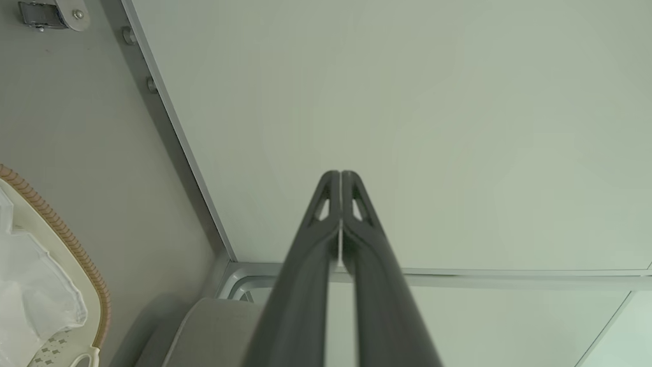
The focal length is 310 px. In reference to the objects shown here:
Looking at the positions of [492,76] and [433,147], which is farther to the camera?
[433,147]

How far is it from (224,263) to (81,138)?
61.9 centimetres

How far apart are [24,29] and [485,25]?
2.304ft

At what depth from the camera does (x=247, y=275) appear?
0.965 m

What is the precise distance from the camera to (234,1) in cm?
50.5

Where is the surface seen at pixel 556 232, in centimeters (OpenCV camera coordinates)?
(54.4, 11.4, 71.7)

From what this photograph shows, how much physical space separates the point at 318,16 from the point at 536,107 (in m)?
0.416

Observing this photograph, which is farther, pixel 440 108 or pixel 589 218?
pixel 589 218

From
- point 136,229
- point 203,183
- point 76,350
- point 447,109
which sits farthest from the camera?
point 203,183

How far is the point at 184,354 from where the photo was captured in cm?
59.8

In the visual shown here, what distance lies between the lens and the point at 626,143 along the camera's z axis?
0.549m

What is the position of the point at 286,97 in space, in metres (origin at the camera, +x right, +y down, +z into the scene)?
(-0.075, -0.170, 0.603)

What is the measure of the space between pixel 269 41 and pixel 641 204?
0.837 meters

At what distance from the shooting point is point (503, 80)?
1.697 feet

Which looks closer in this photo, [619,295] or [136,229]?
[136,229]

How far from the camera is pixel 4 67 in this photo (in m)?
0.409

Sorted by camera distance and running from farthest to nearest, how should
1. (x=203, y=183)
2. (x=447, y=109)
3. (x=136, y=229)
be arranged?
(x=203, y=183)
(x=136, y=229)
(x=447, y=109)

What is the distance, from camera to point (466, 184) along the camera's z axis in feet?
2.205

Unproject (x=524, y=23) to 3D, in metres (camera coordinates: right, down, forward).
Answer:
(0.312, -0.250, 0.458)

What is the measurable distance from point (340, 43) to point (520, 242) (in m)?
0.645

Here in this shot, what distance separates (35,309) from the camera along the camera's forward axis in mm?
396

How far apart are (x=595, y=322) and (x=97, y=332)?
4.094 feet

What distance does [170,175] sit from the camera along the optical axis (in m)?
0.775
